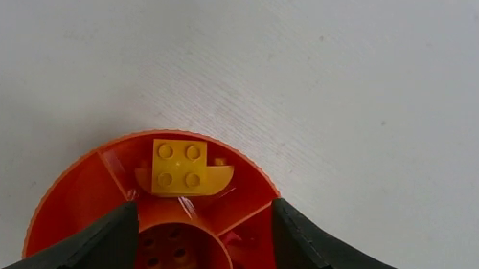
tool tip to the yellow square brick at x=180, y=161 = 3 in.
